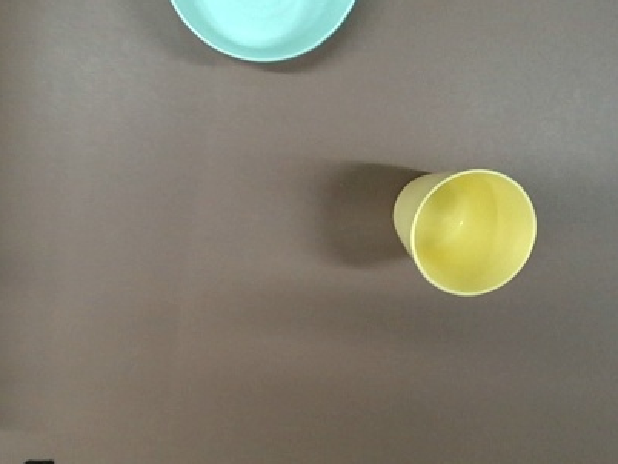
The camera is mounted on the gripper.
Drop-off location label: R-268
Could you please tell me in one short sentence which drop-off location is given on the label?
The drop-off location is R-268.
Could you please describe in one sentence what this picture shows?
The picture looks down on a plain brownish surface with a yellow cup on the right and a light turquoise round dish partly visible at the top edge.
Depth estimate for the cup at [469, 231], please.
approximately 0.428 meters
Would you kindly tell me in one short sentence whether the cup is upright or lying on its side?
The cup is standing upright.
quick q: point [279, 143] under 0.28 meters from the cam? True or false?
false
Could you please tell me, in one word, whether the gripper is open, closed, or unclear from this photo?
Unclear
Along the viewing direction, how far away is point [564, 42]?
approximately 0.430 meters
